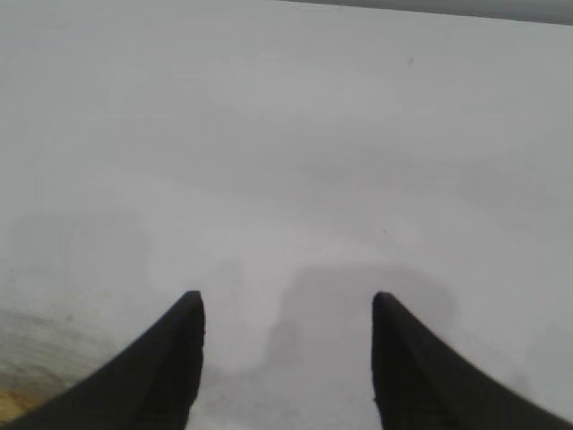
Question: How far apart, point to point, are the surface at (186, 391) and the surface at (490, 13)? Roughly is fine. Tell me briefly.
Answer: Somewhere around 315 millimetres.

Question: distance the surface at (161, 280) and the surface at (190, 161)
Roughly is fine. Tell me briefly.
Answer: Best guess: 82 millimetres.

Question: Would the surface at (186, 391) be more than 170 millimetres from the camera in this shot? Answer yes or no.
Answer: no

